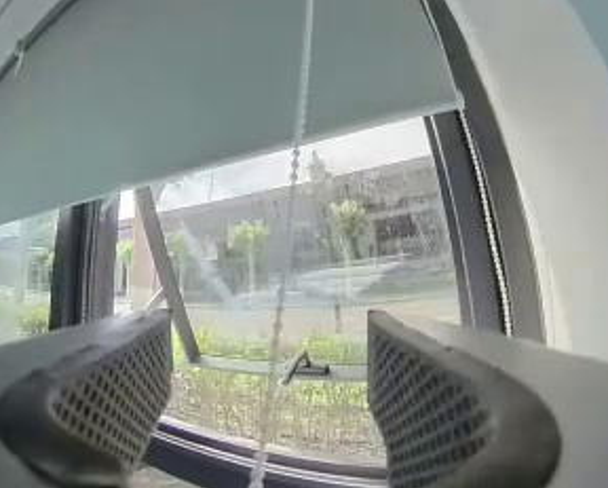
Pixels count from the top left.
From the camera, how far is point 245,123? I need it in centimetres.
Answer:
roughly 48.0 centimetres
please estimate depth for point 55,250
I need it in centimetres.
Answer:
roughly 68.8 centimetres
Give the depth of point 524,241 relative to the camera. I need it in centimetres.
Answer:
roughly 32.2 centimetres
Is point 159,62 further away from the camera than point 85,229?
Answer:
no
How far does the camera sit from point 412,229? I need it in centimetres.
Answer:
roughly 66.7 centimetres
How far does point 353,383 lie from the point of view of this shot? I need it in centimetres.
Answer:
roughly 77.3 centimetres
How far off is point 353,383 from point 412,229? I need it in centimetres.
Answer:
roughly 39.1 centimetres
